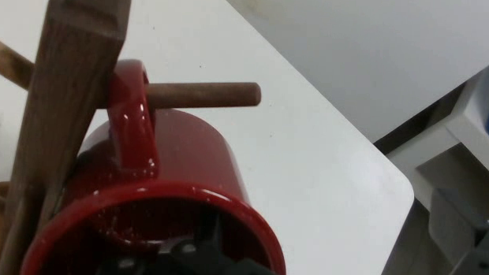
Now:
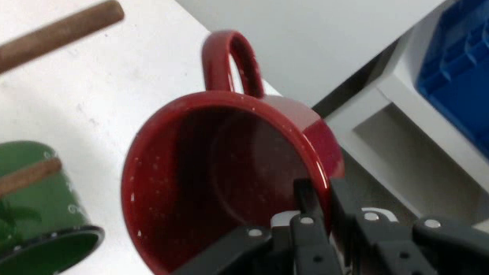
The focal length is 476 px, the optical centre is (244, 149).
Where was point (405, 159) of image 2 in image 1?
[470, 202]
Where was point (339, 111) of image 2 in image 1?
[403, 148]
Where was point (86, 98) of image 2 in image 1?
hidden
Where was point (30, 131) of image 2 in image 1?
hidden
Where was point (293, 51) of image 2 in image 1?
[360, 87]
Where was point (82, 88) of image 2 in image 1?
hidden
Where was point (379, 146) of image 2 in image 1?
[443, 186]
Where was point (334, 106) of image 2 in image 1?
[395, 143]
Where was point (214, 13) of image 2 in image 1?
[282, 48]
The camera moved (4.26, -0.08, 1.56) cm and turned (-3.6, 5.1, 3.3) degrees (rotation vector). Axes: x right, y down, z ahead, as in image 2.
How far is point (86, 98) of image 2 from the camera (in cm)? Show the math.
Same point in image 1: hidden, so can't triangulate
Estimated depth ≈ 48.7 cm
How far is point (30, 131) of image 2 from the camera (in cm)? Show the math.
Same point in image 1: hidden, so can't triangulate
Estimated depth ≈ 44.1 cm
